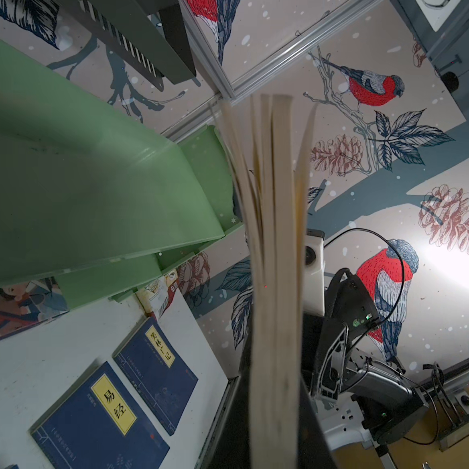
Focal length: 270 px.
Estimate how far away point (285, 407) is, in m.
0.07
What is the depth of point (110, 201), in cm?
25.4
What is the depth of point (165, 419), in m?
0.53
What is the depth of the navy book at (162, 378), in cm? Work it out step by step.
True size ≈ 18.8 cm
Edge pixels: (131, 335), (184, 408)
Apparent size = √((184 − 131)² + (408 − 335)²) = 90 px
Distance = focal length × true size / apparent size = 270 × 18.8 / 90 = 56.4 cm
